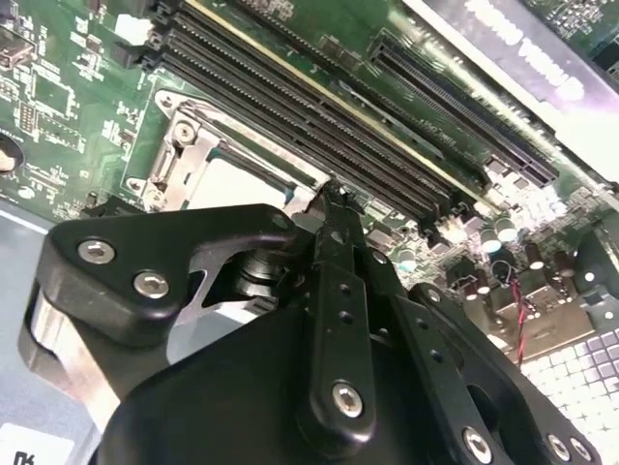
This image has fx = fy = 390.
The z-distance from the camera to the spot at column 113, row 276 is 68mm.
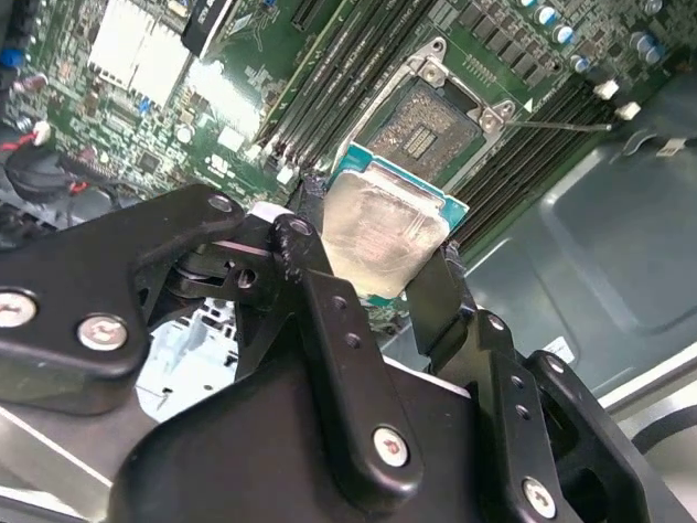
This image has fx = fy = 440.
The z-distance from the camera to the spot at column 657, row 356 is 177mm.
